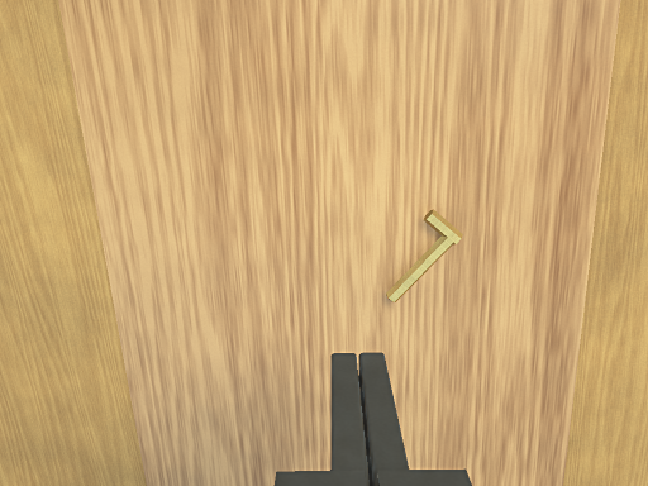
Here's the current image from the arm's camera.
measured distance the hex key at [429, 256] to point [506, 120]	2.9 inches
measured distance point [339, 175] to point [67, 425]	8.9 inches
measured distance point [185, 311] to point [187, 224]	2.0 inches
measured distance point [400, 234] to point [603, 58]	4.7 inches
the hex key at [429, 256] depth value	10.6 inches
